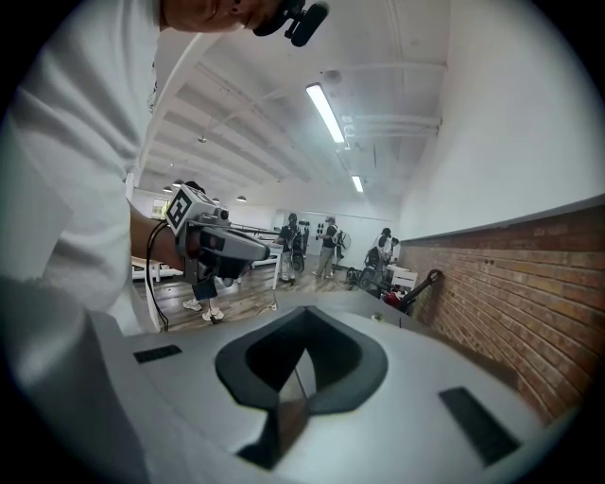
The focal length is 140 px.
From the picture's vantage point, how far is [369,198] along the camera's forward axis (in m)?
4.865

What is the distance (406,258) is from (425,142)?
8.930 ft

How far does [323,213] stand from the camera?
5.359 metres

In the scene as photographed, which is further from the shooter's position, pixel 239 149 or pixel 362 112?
pixel 239 149

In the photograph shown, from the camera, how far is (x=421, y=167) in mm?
2173

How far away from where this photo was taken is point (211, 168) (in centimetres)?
470.5

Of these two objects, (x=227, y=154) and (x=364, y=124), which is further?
(x=227, y=154)

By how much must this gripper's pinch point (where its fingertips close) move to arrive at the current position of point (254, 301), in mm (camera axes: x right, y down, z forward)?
(-807, 909, 1947)

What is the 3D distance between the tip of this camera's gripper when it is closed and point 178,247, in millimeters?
214

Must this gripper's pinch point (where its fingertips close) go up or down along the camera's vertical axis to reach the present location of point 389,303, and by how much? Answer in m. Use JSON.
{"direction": "down", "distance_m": 0.793}

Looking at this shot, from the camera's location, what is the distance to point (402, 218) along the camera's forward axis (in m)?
3.875

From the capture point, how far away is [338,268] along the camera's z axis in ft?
16.979

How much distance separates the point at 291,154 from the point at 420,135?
3467mm

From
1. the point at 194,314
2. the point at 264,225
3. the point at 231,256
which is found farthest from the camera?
the point at 264,225

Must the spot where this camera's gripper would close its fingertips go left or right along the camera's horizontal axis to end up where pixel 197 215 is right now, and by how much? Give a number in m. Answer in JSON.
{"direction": "left", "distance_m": 0.173}

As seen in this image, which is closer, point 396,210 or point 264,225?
point 396,210

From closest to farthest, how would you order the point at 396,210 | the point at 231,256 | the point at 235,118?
the point at 231,256 < the point at 235,118 < the point at 396,210

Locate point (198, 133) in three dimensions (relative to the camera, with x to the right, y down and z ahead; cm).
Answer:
(-290.4, -282.0, 273.0)

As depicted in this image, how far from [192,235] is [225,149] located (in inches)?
199.82

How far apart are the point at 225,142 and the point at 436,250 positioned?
17.632ft

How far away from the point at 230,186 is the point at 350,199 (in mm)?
5086

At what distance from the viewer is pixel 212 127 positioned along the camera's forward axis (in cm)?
247.0

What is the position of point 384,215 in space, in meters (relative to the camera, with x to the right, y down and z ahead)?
(2.703, -0.854, 4.618)

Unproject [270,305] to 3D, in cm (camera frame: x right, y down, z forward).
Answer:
(-54.9, 100.9, 202.1)

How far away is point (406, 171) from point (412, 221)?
1318mm

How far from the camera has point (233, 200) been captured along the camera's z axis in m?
5.506

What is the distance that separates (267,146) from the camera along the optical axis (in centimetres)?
356.9
